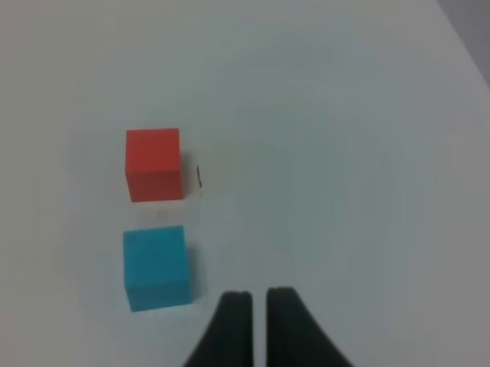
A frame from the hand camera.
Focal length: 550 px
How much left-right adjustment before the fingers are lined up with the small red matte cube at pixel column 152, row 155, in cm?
About 6.1 centimeters to the left, I think.
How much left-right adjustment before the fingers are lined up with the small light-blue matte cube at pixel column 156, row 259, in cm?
About 5.2 centimeters to the left, I think.
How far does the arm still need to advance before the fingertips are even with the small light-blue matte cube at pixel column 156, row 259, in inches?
The small light-blue matte cube at pixel column 156, row 259: 8.1 inches.
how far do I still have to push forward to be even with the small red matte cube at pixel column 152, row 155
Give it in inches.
The small red matte cube at pixel column 152, row 155 is 10.8 inches ahead.
